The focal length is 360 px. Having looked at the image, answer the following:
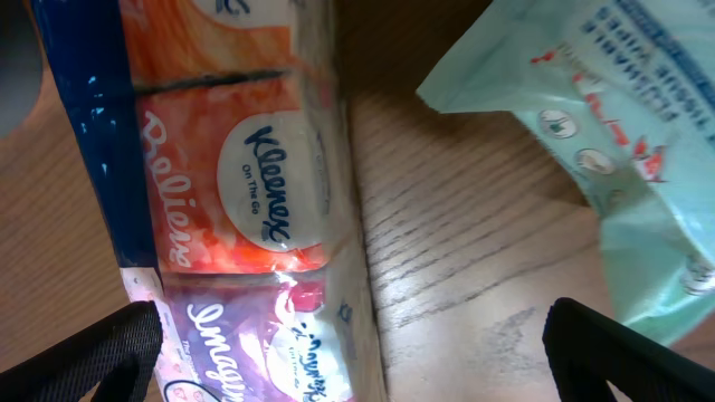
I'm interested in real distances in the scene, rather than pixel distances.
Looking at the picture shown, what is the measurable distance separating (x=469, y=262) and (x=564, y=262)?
39 millimetres

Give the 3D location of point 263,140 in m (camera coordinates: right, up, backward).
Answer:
(-0.022, 0.015, -0.090)

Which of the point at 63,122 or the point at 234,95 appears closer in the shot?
the point at 234,95

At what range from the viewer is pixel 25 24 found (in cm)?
14.4

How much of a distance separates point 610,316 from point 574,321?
0.322 feet

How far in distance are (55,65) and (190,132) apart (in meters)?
0.040

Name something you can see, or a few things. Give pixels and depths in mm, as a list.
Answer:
- teal packet (626, 168): 100 mm

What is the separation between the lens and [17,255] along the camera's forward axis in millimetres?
184

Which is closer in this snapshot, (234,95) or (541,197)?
(234,95)

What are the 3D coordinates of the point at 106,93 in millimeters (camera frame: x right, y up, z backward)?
(-64, 27, -92)

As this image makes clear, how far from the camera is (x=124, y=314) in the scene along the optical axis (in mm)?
84

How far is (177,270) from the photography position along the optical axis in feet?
0.340

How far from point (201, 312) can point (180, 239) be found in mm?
23

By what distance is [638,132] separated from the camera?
0.090 metres

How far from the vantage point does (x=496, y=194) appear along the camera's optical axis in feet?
0.480

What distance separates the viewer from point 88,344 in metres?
0.071

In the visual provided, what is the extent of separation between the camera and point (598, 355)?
0.075 meters

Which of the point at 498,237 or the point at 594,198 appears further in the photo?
the point at 498,237
